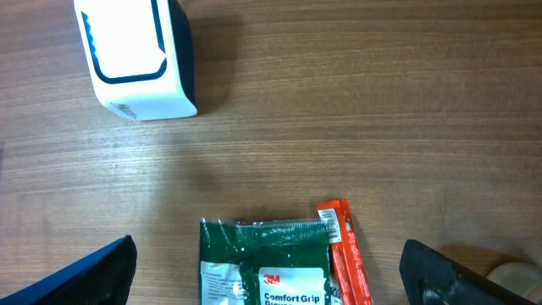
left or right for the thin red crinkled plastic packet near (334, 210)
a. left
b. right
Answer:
b. right
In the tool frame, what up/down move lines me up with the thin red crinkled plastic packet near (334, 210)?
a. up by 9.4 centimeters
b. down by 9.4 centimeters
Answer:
b. down by 9.4 centimeters
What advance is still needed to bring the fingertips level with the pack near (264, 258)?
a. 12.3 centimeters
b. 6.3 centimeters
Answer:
a. 12.3 centimeters
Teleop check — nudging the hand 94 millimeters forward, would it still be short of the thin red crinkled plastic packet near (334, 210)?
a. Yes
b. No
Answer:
a. Yes
